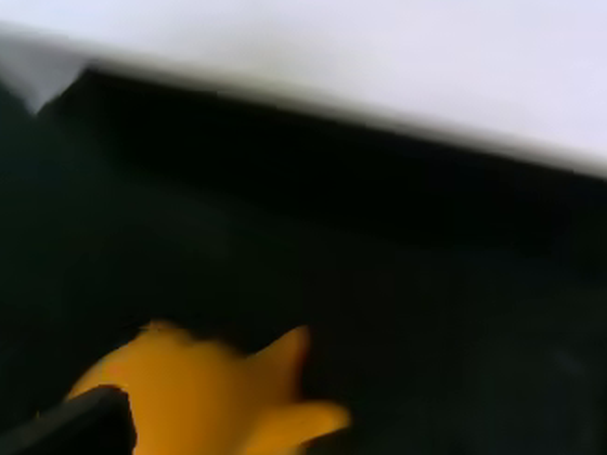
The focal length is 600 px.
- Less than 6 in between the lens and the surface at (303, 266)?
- no
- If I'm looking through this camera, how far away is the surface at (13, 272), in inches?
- 15.5 in
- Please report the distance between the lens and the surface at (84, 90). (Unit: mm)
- 446 mm
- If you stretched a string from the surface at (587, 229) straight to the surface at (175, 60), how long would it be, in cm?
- 24.4 cm
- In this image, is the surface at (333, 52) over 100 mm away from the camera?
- yes
